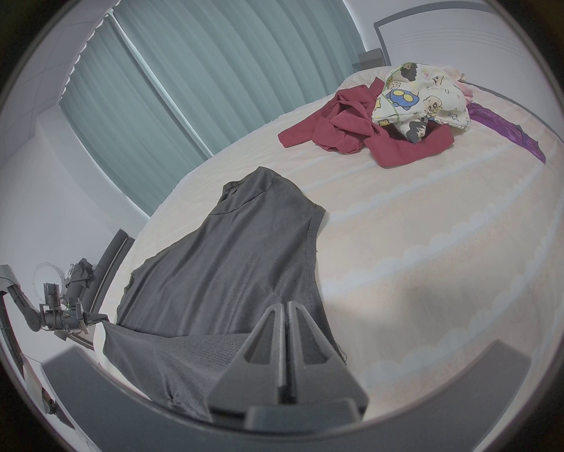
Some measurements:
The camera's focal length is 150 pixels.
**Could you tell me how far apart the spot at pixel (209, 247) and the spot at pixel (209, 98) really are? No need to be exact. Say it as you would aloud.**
one hundred fifty-two centimetres

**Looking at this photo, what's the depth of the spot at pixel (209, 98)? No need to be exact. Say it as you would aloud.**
one hundred four centimetres

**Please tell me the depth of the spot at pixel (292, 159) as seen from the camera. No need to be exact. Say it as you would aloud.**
thirty-three centimetres

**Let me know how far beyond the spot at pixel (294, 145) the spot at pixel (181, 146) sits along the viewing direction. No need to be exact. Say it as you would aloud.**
ninety-four centimetres

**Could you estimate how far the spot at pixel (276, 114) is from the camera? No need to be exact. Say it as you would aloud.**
one hundred twenty centimetres

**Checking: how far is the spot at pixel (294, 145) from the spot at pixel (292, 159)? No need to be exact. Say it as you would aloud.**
nine centimetres

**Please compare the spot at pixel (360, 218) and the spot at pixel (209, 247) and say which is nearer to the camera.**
the spot at pixel (360, 218)

